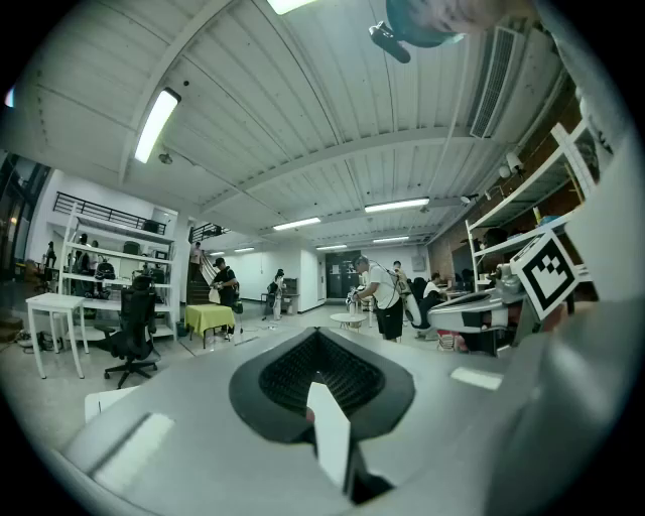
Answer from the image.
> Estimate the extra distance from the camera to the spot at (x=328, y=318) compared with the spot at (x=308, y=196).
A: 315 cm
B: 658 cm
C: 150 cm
C
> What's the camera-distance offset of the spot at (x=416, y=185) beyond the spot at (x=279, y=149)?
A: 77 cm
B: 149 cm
A
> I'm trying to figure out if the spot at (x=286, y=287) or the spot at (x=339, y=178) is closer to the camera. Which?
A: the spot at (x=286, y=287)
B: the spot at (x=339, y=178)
B
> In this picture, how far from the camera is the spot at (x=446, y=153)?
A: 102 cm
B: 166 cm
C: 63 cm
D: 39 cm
B
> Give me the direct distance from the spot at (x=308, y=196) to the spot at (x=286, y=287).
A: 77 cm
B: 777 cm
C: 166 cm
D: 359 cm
D
